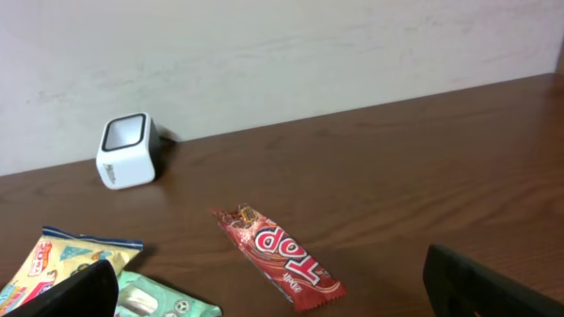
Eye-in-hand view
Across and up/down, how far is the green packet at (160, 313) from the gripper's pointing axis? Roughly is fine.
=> It's 8 cm left and 14 cm down.
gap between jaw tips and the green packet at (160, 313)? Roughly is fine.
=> The gap is 20 cm.
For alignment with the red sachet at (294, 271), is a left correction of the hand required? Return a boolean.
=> false
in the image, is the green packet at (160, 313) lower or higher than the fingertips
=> The green packet at (160, 313) is lower in the image.
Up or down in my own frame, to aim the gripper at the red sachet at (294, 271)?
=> Move down.
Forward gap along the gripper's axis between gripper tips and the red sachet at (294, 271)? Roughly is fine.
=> Looks like 14 cm.
